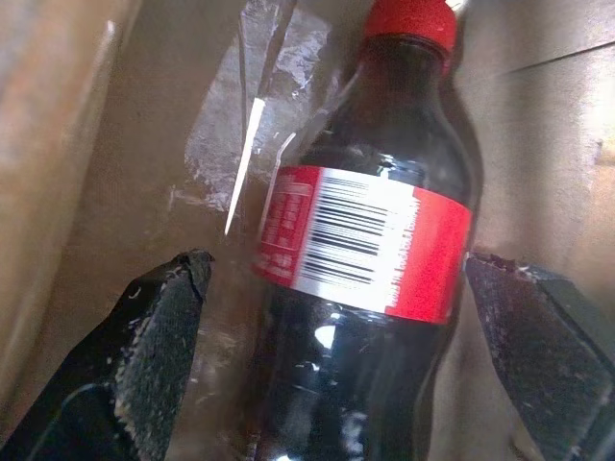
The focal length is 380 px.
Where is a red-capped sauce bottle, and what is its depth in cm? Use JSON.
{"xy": [366, 230], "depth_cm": 8.8}
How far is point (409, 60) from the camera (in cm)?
10.4
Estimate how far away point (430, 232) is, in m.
0.09
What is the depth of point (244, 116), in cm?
13.3
